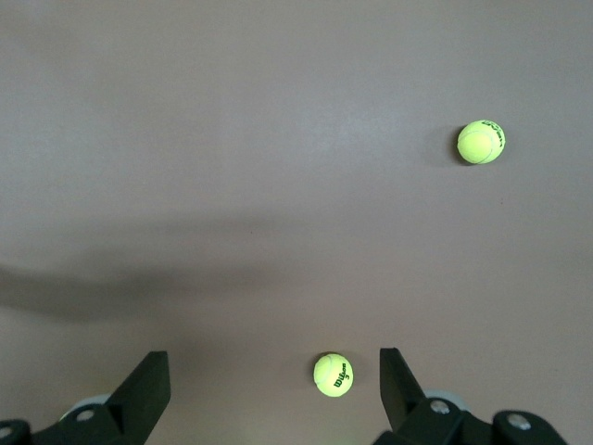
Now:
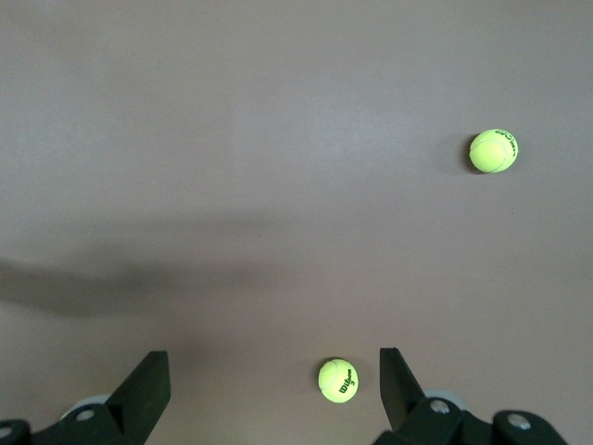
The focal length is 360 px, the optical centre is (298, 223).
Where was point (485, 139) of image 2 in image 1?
[472, 130]
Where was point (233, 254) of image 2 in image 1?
[226, 252]
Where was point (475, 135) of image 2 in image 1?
[462, 127]
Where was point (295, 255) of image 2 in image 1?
[286, 251]
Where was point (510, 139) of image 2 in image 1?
[497, 130]
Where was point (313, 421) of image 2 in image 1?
[310, 416]
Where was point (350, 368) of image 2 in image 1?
[345, 362]
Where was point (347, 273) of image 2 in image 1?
[339, 268]
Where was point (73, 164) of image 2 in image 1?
[63, 167]
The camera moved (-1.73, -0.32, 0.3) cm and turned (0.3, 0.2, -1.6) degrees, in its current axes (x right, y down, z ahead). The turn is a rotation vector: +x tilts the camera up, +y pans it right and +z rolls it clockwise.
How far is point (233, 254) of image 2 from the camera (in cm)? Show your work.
Same point in image 1: (226, 252)
Lens distortion: small
Without the rotation = (226, 252) rotated by (-0.3, -0.2, 1.6) degrees = (224, 252)
Parallax in x = 224 - 233 = -9 px, too small to triangulate
Depth by eye ≈ 61.1 cm
